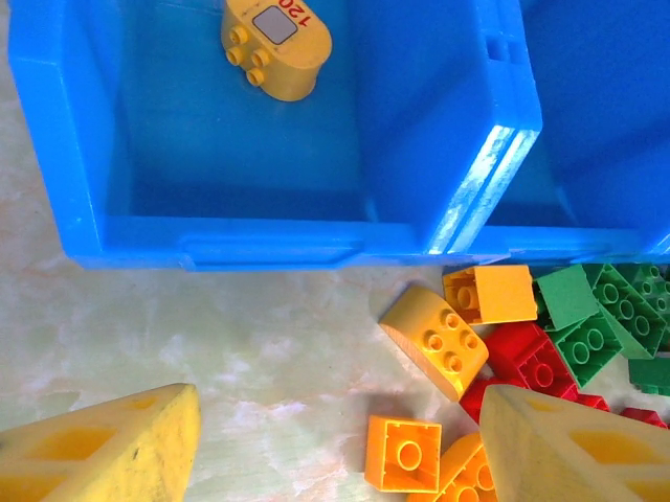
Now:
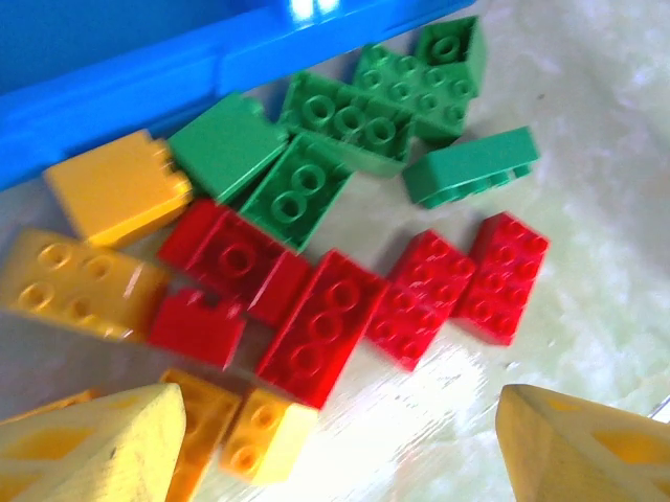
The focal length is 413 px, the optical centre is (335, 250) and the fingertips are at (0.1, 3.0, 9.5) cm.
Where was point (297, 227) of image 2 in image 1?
[580, 370]
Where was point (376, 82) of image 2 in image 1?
[647, 291]
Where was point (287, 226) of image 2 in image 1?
[575, 366]
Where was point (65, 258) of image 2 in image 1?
[457, 326]
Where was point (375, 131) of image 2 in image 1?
[637, 324]
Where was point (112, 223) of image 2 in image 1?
[496, 316]
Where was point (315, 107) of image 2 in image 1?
[607, 291]
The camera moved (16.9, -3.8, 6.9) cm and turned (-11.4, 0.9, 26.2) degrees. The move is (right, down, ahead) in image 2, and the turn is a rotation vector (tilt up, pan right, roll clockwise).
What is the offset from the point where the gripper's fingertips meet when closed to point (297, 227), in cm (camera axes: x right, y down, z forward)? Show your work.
Match in image 1: (580, 370)
Lens distortion: small
With the camera's turn undone = (580, 370) rotated by (11.4, -0.9, -26.2) degrees = (578, 172)
Parallax in x = 578 - 297 = 281 px
Pixels from centre = 578 - 335 = 243 px
Depth = (focal length * move right - pixels from centre * move ahead) / parallax = (413 * 16.9 - 243 * 6.9) / 281 = (6979.7 - 1676.7) / 281 = 5303 / 281 = 18.9 cm
Right of the camera = (x - centre x) * depth / focal length = (297 - 335) * 18.9 / 413 = -1.7 cm
Down from the camera = (y - centre y) * depth / focal length = (227 - 250) * 18.9 / 413 = -1.1 cm
Offset = (right, down, depth) - fingertips = (-1.7, -1.1, 18.9) - (0.1, 3.0, 9.5) = (-1.8, -4.1, 9.4) cm
If I closed now, would that point be between the fingertips? no
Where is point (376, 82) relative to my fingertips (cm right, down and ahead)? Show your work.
Match in image 1: (647, 291)
Lens distortion: small
With the camera's turn undone = (647, 291) rotated by (11.4, -0.9, -26.2) degrees = (615, 67)
Parallax in x = 615 - 376 = 239 px
Pixels from centre = 615 - 335 = 280 px
Depth = (focal length * move right - pixels from centre * move ahead) / parallax = (413 * 16.9 - 280 * 6.9) / 239 = (6979.7 - 1932) / 239 = 5047.7 / 239 = 21.1 cm
Right of the camera = (x - centre x) * depth / focal length = (376 - 335) * 21.1 / 413 = 2.1 cm
Down from the camera = (y - centre y) * depth / focal length = (82 - 250) * 21.1 / 413 = -8.6 cm
Offset = (right, down, depth) - fingertips = (2.1, -8.6, 21.1) - (0.1, 3.0, 9.5) = (2.0, -11.6, 11.6) cm
If I closed now, would that point be between the fingertips? no
